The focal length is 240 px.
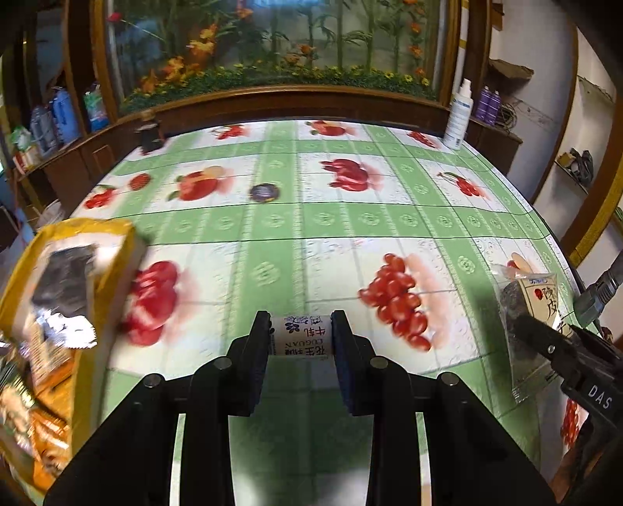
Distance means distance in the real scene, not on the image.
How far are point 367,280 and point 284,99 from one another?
1.046m

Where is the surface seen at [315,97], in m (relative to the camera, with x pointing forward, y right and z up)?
(0.932, 0.071, 0.724)

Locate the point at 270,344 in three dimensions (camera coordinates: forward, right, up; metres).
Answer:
(0.108, -0.014, -0.042)

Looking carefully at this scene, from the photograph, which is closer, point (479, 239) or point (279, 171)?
point (479, 239)

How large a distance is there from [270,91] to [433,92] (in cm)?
85.7

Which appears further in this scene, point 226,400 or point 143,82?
point 143,82

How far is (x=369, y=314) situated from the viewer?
17.2 cm

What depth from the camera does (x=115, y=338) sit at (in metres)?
0.148

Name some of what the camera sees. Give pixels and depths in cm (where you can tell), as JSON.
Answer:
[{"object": "small white candy", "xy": [301, 339], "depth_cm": 10.9}, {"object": "table", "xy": [351, 218], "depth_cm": 24.4}, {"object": "yellow snack bag", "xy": [50, 433]}, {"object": "white spray bottle", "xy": [460, 115], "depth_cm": 35.9}, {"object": "small dark round candy", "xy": [265, 192], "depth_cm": 27.1}, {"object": "wooden-framed aquarium", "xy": [273, 47]}]

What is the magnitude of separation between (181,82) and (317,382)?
4.189 ft

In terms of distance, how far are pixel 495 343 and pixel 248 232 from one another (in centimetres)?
25.6

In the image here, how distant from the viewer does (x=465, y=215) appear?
10.08 inches

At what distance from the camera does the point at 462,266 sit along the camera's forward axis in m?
0.203

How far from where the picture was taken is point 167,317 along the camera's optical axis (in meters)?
0.167

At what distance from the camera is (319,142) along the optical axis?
380 mm

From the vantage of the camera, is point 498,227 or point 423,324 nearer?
point 423,324

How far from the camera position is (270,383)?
0.138m

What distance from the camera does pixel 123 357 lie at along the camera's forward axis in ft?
0.458
